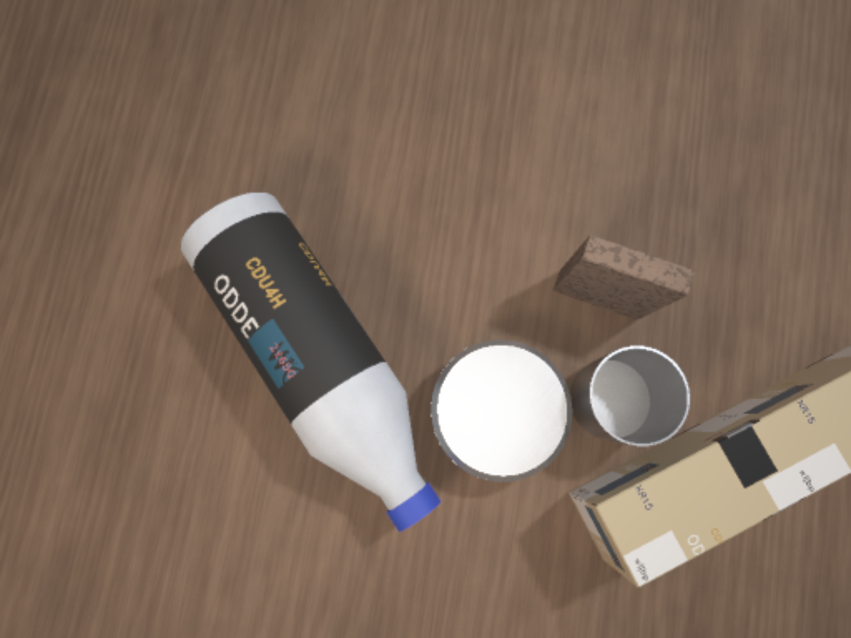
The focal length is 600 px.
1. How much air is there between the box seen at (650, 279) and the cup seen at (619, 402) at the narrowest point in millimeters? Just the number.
29
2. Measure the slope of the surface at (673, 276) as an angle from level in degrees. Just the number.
0
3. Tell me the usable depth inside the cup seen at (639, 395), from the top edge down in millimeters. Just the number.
55
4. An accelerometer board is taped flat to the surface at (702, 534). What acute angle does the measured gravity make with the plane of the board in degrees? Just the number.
90
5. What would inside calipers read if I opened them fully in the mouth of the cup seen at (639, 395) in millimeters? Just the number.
53
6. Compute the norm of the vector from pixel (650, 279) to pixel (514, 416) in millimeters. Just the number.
110
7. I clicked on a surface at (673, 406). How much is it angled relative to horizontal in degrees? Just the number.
89
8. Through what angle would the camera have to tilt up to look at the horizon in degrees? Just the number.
80
